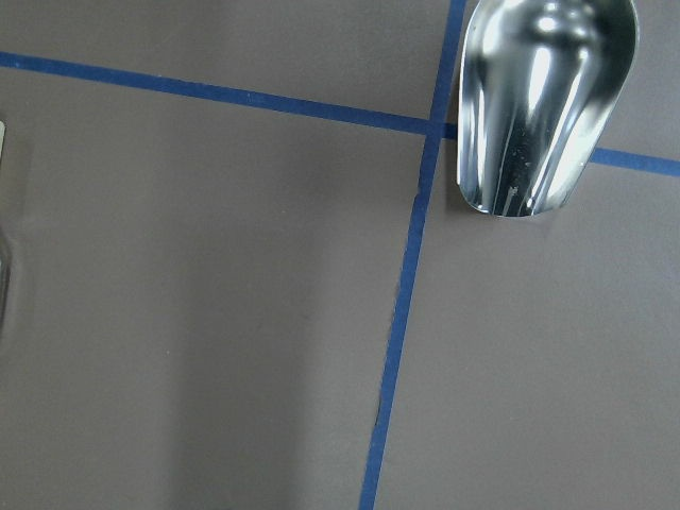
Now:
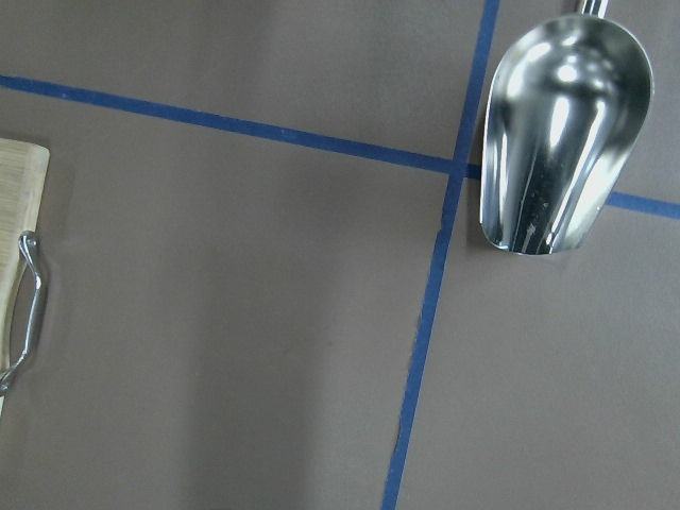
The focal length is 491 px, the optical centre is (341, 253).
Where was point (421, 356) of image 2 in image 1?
[401, 327]
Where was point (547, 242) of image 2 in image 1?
[528, 204]
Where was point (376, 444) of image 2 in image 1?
[357, 418]
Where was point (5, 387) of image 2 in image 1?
out of view
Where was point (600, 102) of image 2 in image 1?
[583, 51]
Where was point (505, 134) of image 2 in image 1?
[481, 91]
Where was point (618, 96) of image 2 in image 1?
[602, 43]
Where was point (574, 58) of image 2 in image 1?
[554, 6]
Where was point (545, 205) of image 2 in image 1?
[527, 164]
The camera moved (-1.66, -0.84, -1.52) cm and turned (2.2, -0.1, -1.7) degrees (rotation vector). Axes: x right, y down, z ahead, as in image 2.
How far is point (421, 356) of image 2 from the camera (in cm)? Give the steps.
Same point in image 1: (401, 327)
Lens distortion: small
Without the rotation = (401, 327) rotated by (-2.2, 0.1, 1.7) degrees = (400, 348)
Disparity in x = 400 - 421 = -21 px
Pixels from centre = 400 - 341 = 59 px
Depth = (focal length * move right - pixels from centre * move ahead) / disparity = (491 * (-1.66) - 59 * (-1.52)) / (-21) = (-815.06 - (-89.68)) / (-21) = -725.38 / (-21) = 34.5 cm
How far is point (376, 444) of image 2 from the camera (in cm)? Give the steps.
Same point in image 1: (357, 418)
Lens distortion: small
Without the rotation = (357, 418) rotated by (-2.2, 0.1, 1.7) degrees = (353, 440)
Disparity in x = 353 - 376 = -23 px
Pixels from centre = 353 - 341 = 12 px
Depth = (focal length * move right - pixels from centre * move ahead) / disparity = (491 * (-1.66) - 12 * (-1.52)) / (-23) = (-815.06 - (-18.24)) / (-23) = -796.82 / (-23) = 34.6 cm
